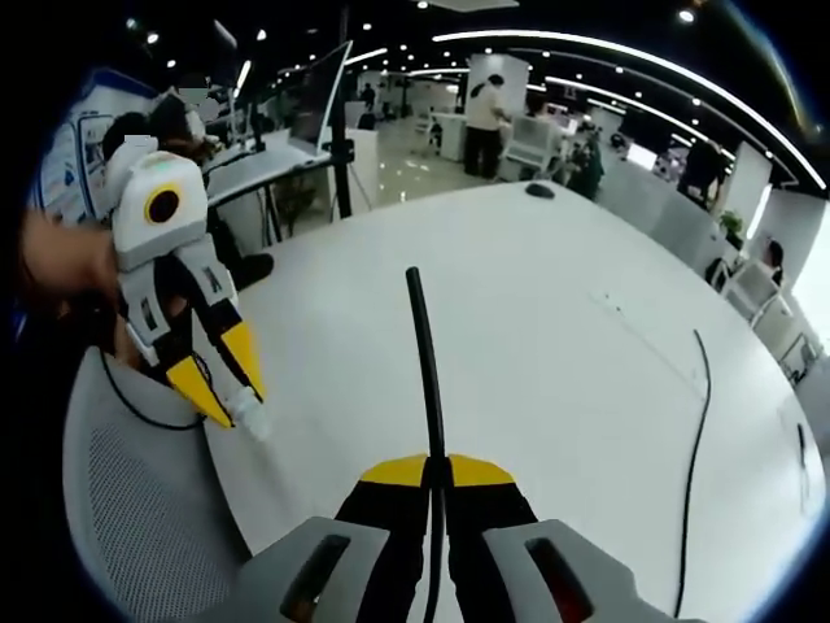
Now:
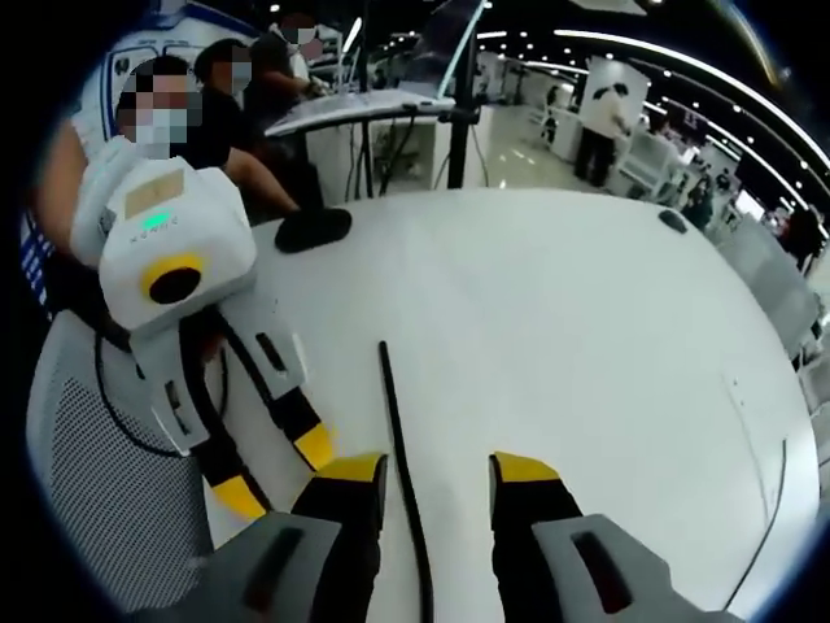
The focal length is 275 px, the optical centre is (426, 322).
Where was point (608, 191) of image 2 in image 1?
[499, 179]
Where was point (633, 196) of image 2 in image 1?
[523, 178]
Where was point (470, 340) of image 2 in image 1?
[364, 315]
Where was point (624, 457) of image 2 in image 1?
[493, 359]
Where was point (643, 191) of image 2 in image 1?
[533, 170]
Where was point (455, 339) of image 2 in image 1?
[355, 316]
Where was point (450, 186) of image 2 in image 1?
[343, 216]
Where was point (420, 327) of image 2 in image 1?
[332, 316]
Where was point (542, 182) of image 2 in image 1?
[436, 186]
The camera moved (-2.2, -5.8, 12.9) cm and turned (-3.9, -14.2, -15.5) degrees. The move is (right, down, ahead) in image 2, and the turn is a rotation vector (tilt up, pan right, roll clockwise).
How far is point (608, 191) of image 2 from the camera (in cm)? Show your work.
In image 1: (499, 179)
Lens distortion: too large to triangulate
Depth by eye ≈ 238.7 cm
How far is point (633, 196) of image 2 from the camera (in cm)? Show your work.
In image 1: (523, 178)
Lens distortion: too large to triangulate
Depth by eye ≈ 207.2 cm
